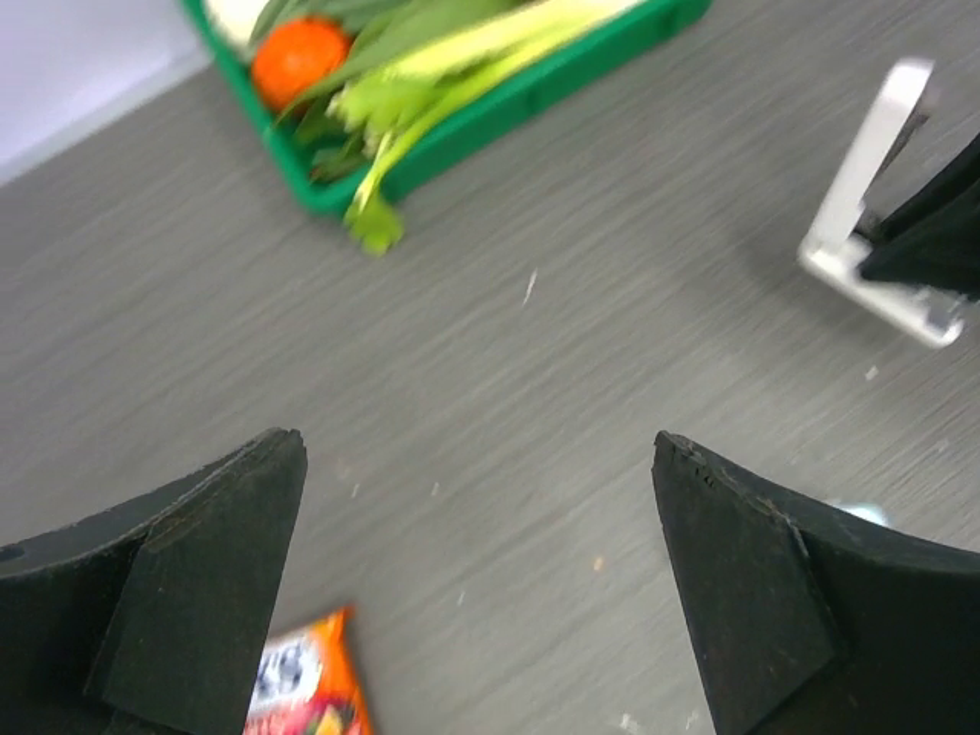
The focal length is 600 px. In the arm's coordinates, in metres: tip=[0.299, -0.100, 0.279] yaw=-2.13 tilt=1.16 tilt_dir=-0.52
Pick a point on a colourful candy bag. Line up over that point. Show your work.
Colourful candy bag: pixel (308, 689)
Where the gripper would land: (524, 508)
Error right in the image ~ -0.130 m
Error up in the image ~ -0.107 m
Image right, in the arm's axes = (cos(yaw), sin(yaw)) = (cos(-2.13), sin(-2.13)) = (-0.531, -0.848)
Image up, in the arm's axes = (-sin(yaw), cos(yaw)) = (0.848, -0.531)
Move = error right * image right + error up * image up = -0.130 * (-0.531, -0.848) + (-0.107) * (0.848, -0.531) = (-0.022, 0.167) m
Target = tip + move = (0.299, -0.100) + (-0.022, 0.167) = (0.277, 0.067) m
Length of the move = sqrt((-0.022)**2 + 0.167**2) = 0.168 m
Already lined up (within 0.02 m)? 0.168 >= 0.02, so no
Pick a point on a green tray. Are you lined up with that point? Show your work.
Green tray: pixel (654, 22)
Where the gripper would land: (524, 508)
Error right in the image ~ 0.106 m
Error up in the image ~ 0.342 m
Image right, in the arm's axes = (cos(yaw), sin(yaw)) = (cos(-2.13), sin(-2.13)) = (-0.531, -0.848)
Image up, in the arm's axes = (-sin(yaw), cos(yaw)) = (0.848, -0.531)
Move = error right * image right + error up * image up = 0.106 * (-0.531, -0.848) + 0.342 * (0.848, -0.531) = (0.234, -0.271) m
Target = tip + move = (0.299, -0.100) + (0.234, -0.271) = (0.533, -0.371) m
Length of the move = sqrt(0.234**2 + (-0.271)**2) = 0.358 m
Lined up (within 0.02 m)? 0.358 >= 0.02, so no
